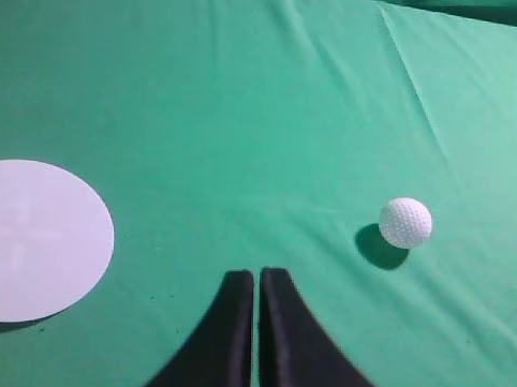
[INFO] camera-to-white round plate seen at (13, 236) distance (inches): 13.5
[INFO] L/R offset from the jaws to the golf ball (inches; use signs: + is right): +4.4
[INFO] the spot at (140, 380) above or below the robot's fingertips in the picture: below
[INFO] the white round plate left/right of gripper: left
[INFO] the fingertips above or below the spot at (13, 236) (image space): below
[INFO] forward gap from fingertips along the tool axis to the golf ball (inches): 10.3
